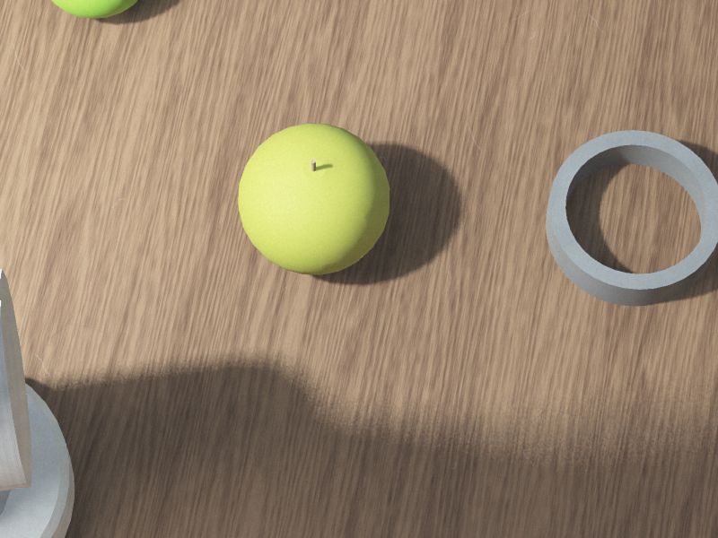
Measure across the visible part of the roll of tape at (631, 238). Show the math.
True size ≈ 9.7 cm
Edge pixels: (631, 130), (631, 305)
Size in the image = 305 - 130 = 175 px
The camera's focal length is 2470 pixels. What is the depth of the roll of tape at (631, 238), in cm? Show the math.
Depth = focal length × true size / size in the image = 2470 × 9.7 / 175 = 136.9 cm
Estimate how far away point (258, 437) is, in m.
1.295
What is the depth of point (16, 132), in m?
1.363
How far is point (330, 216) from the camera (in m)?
1.271
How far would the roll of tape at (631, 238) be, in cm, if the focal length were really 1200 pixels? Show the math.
Depth = focal length × true size / size in the image = 1200 × 9.7 / 175 = 66.5 cm
